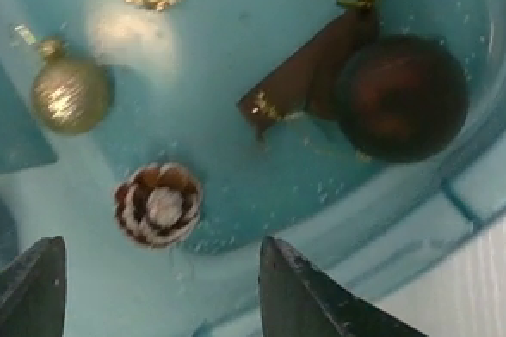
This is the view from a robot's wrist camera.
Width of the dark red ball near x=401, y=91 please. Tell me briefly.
roughly 4.5 centimeters

